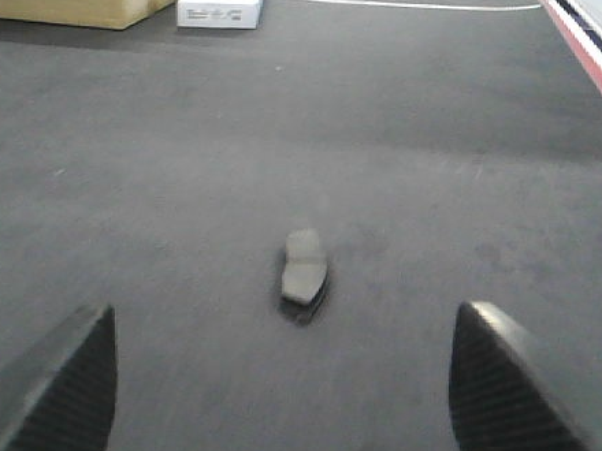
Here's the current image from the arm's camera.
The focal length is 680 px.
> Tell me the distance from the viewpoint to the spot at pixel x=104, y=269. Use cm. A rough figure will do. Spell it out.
Fifty-four centimetres
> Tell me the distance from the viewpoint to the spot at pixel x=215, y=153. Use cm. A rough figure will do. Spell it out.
Seventy-four centimetres
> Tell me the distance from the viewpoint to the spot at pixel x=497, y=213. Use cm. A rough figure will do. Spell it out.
Sixty-four centimetres
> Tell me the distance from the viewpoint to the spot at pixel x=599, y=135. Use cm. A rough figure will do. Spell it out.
Eighty-one centimetres
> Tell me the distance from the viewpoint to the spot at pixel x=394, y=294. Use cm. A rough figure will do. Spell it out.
Fifty-three centimetres
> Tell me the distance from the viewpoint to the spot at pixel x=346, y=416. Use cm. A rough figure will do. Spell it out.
Forty-two centimetres
